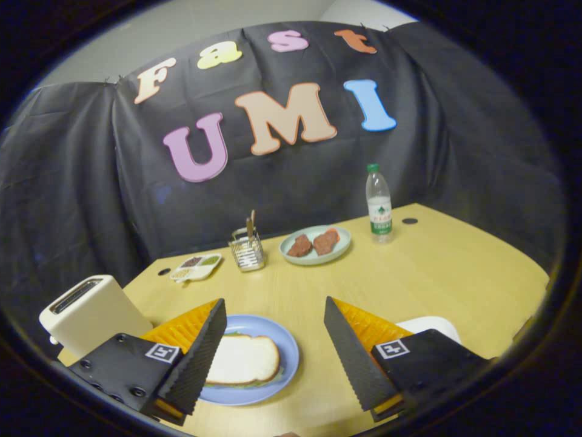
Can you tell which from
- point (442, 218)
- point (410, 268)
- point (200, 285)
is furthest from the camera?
point (442, 218)

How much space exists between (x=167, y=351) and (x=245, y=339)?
0.240 meters

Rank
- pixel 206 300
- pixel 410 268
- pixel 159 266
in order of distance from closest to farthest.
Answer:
pixel 410 268
pixel 206 300
pixel 159 266

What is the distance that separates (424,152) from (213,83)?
1047 mm

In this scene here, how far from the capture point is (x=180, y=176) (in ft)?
2.650

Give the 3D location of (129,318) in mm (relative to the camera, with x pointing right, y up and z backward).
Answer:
(-289, -205, -222)

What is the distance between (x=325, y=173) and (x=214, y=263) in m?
0.583

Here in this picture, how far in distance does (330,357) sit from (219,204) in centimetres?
79.7

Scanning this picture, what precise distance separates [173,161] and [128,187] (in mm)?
298

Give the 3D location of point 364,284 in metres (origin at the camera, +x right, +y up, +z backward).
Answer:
(0.151, -0.152, -0.365)

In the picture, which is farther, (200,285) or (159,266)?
(159,266)

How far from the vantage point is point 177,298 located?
0.428 m

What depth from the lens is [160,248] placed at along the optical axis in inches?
33.69

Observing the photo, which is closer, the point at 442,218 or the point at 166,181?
the point at 442,218

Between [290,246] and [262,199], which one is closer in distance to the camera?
[290,246]

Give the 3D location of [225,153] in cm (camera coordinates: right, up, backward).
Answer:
(-27.7, 32.4, -78.7)

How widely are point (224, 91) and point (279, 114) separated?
0.305 m

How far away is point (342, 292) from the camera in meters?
0.360

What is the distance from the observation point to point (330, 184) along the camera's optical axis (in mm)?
819

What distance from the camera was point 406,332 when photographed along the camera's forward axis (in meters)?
0.080

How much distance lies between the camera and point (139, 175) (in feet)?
2.589

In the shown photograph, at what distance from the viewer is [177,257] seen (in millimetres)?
747

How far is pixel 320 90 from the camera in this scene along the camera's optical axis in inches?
27.47
